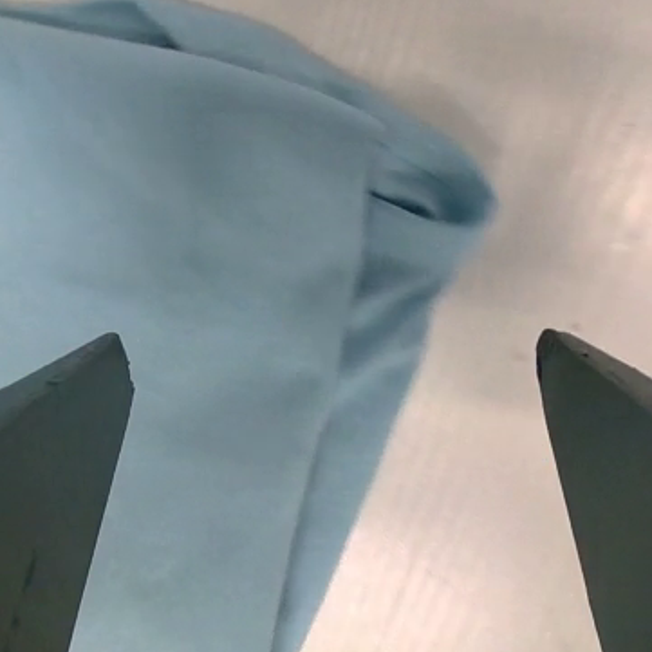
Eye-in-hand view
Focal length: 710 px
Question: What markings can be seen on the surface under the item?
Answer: It has faint, streaky lines like wood grain.

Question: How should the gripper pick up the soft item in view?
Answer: Pinch a folded edge gently.

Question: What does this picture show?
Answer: A folded piece of light blue fabric lies on a pale surface, with two dark gripper fingers at the sides of the view.

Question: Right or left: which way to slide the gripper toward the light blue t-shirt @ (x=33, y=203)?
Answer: left

